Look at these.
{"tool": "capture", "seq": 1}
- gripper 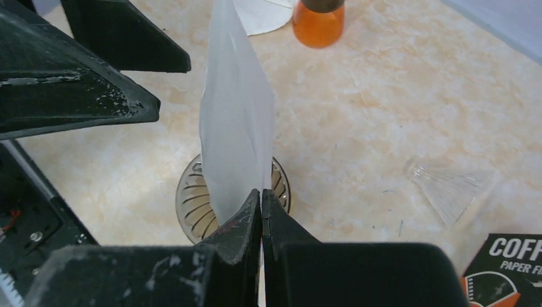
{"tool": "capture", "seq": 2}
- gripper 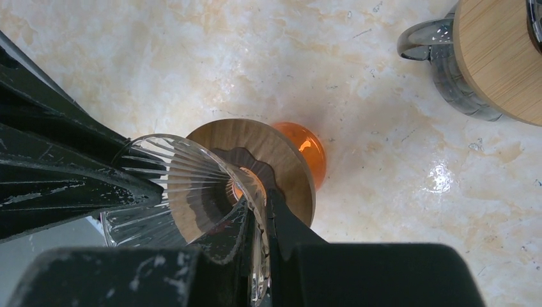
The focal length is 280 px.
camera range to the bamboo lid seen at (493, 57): 14.6 centimetres
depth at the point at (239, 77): 30.9 centimetres
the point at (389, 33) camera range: 25.4 centimetres
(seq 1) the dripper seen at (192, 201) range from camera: 27.6 centimetres
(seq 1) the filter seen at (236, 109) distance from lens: 16.4 centimetres
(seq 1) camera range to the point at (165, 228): 41.6 centimetres
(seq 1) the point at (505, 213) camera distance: 39.9 centimetres
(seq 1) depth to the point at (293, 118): 45.2 centimetres
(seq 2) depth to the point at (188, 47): 32.3 centimetres
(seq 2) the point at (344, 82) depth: 27.4 centimetres
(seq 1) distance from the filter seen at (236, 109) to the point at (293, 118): 29.6 centimetres
